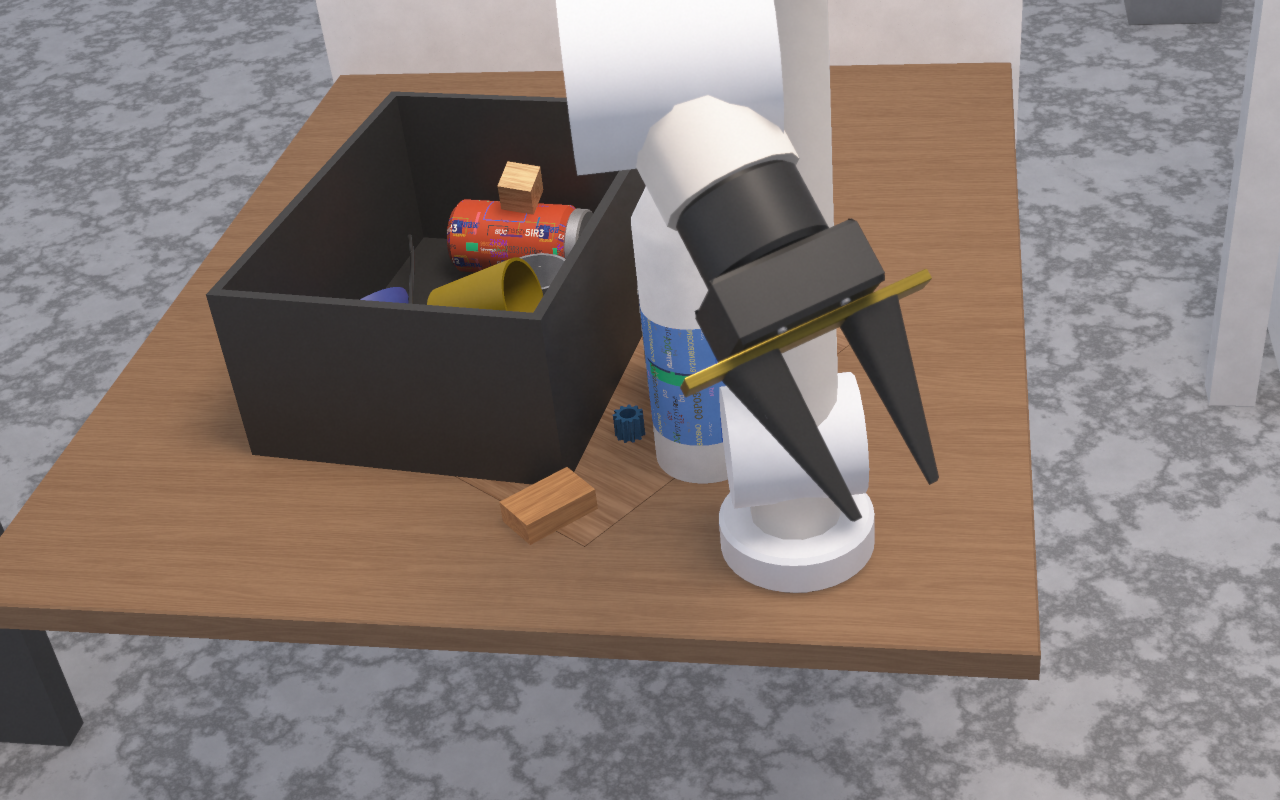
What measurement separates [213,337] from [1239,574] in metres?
1.636

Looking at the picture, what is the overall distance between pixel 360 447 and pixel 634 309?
29.3 centimetres

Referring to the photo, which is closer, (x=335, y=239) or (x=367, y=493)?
(x=367, y=493)

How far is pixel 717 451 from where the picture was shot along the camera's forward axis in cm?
134.9

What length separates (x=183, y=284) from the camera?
354.2 centimetres

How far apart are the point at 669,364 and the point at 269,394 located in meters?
0.364

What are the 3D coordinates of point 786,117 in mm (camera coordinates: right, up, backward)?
(94, 181, -1040)

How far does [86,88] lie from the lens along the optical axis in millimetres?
4497

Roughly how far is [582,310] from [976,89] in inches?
30.61

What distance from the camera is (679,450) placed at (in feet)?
4.444

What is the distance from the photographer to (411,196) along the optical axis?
67.69 inches

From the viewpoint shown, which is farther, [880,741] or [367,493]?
[880,741]

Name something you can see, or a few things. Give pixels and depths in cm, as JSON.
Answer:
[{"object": "block", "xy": [548, 505], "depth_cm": 132.9}, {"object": "gear", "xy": [629, 423], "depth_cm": 141.3}]

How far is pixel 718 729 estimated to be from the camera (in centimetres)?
233.2

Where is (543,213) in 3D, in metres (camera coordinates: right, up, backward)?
(-0.097, 0.187, -1.623)

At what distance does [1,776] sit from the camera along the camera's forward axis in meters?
2.388

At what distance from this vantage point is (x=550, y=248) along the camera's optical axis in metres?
1.613

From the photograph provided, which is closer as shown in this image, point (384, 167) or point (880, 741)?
point (384, 167)
